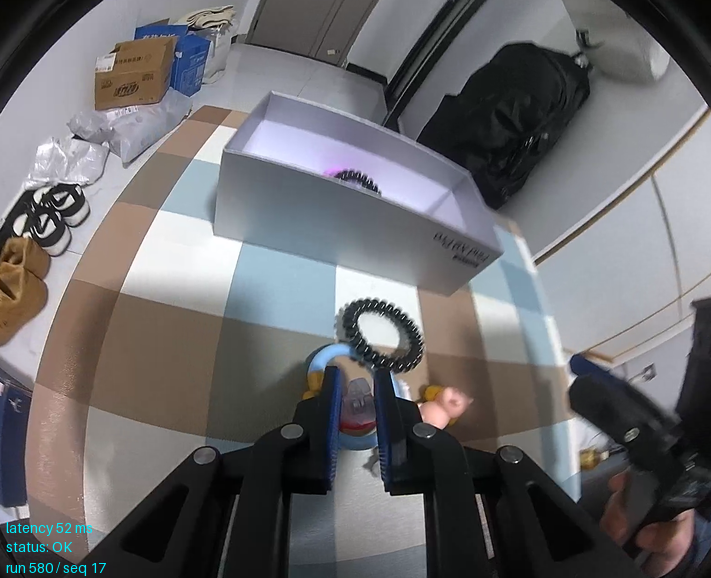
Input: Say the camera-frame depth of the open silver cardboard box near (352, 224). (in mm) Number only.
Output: 156
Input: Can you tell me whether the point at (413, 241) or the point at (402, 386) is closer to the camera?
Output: point at (402, 386)
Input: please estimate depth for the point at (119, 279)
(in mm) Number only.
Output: 117
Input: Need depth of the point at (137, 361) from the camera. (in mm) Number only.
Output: 104
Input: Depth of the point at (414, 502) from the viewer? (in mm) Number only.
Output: 123
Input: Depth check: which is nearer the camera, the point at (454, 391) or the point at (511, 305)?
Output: point at (454, 391)
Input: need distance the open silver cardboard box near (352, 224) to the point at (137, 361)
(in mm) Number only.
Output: 135
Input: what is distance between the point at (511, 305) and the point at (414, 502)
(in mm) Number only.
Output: 211
